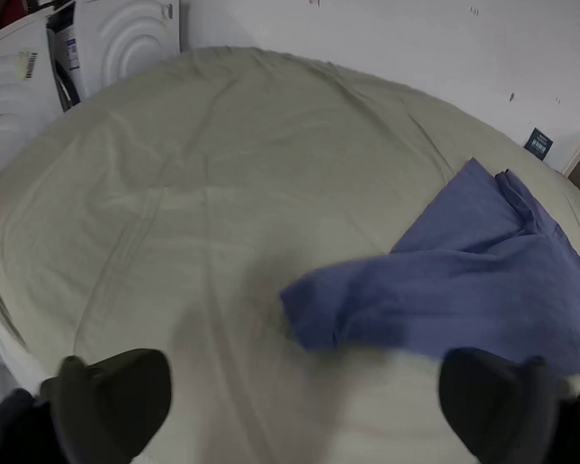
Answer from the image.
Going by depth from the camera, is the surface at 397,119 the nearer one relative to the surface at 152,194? nope
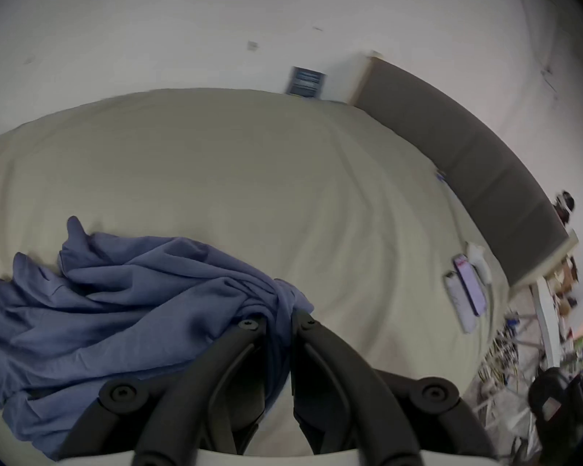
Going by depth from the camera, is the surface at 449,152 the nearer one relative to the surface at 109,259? nope
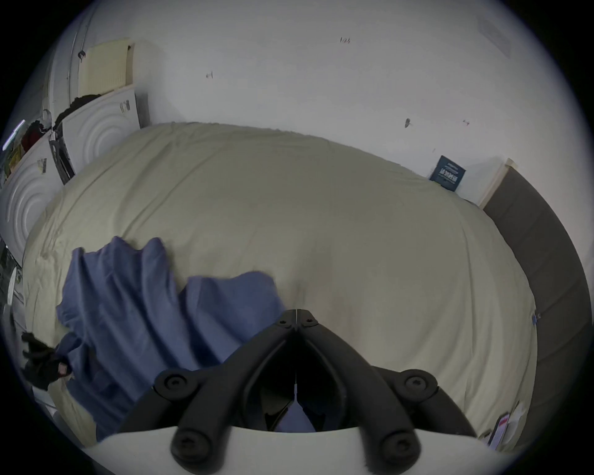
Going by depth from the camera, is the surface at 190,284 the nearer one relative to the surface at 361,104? yep
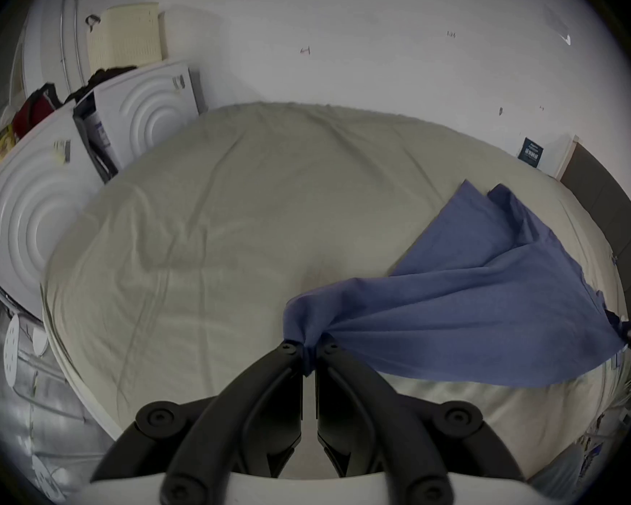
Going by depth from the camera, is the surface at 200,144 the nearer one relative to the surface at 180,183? nope
